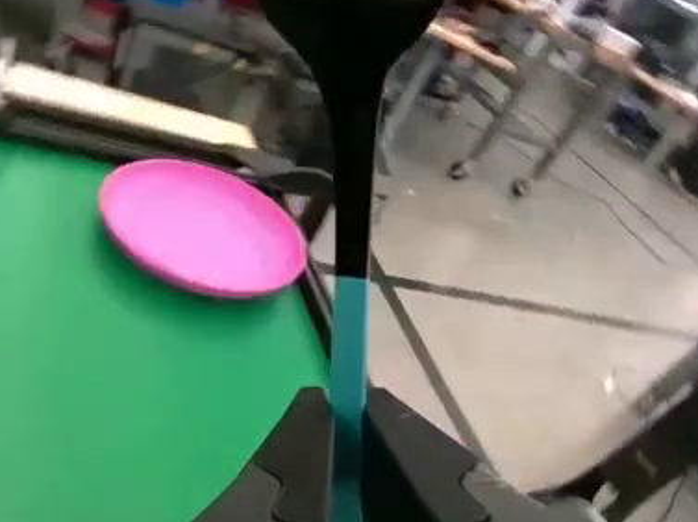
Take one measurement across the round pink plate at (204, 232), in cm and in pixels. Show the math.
Actual size ≈ 19.4 cm
Opposite edges: (106, 181), (296, 276)
Size in the image = √((296 - 106)² + (276 - 181)²) = 212 px
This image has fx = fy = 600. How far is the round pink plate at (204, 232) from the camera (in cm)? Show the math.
Distance from the camera = focal length · actual size / size in the image = 600 · 19.4 / 212 = 54.9 cm
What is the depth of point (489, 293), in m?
2.720
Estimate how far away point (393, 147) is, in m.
3.713
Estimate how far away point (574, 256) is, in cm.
354.4
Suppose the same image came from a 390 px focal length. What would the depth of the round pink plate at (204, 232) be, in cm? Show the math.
Distance from the camera = focal length · actual size / size in the image = 390 · 19.4 / 212 = 35.7 cm
